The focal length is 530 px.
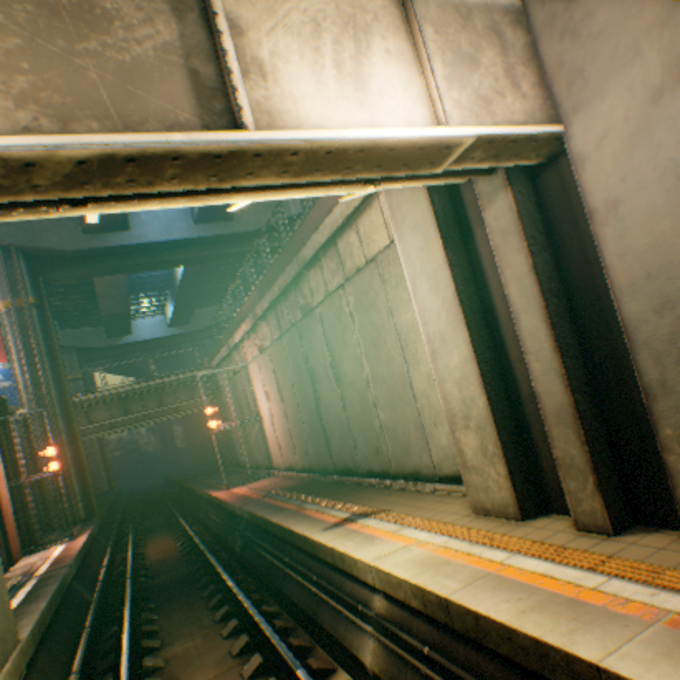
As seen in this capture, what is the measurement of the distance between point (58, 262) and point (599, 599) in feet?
100

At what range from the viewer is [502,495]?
7104 mm

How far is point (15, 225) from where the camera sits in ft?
90.3

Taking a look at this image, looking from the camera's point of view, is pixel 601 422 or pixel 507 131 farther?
pixel 601 422

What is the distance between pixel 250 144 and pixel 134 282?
41414 mm

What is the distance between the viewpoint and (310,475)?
17943 millimetres

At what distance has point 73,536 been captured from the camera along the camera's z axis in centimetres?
1997

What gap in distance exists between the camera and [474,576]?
5.53m

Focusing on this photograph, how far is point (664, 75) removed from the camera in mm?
4052

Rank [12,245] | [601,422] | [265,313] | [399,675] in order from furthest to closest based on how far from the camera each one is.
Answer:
[12,245] > [265,313] > [399,675] > [601,422]

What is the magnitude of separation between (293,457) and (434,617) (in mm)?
14504

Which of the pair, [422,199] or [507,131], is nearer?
[507,131]

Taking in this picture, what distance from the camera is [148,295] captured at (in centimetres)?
4771

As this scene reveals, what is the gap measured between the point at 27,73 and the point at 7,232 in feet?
90.7

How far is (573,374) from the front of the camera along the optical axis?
565 centimetres

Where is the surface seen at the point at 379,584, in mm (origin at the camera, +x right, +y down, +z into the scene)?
(558, 3262, 6922)

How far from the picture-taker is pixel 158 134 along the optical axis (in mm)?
3670

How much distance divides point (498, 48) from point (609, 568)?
5.12 metres

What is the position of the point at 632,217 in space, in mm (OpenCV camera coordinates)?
(2636, -1092, 4527)

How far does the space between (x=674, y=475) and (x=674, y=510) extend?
73 centimetres

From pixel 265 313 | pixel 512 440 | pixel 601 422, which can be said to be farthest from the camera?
pixel 265 313

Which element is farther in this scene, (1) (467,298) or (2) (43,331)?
(2) (43,331)

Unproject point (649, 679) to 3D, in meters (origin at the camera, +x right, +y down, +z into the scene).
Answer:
(1.96, 2.14, 3.09)
